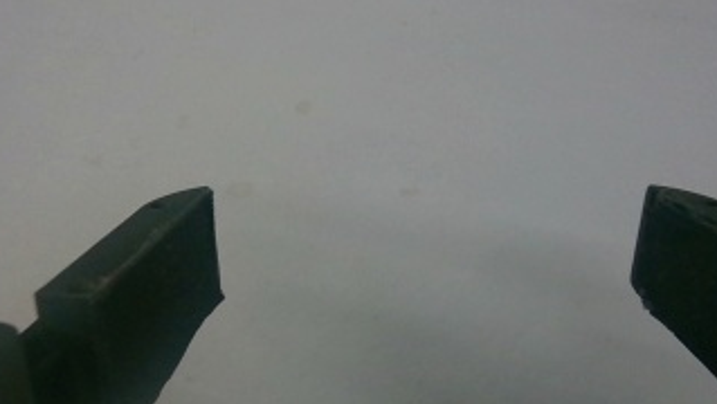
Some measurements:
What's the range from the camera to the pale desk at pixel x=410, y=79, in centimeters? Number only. 19.0
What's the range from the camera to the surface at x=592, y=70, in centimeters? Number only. 18.1
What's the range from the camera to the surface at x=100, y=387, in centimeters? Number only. 6.5
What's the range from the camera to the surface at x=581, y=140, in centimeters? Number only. 16.3
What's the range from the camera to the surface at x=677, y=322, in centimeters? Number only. 8.3
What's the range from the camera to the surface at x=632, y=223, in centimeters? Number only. 14.3
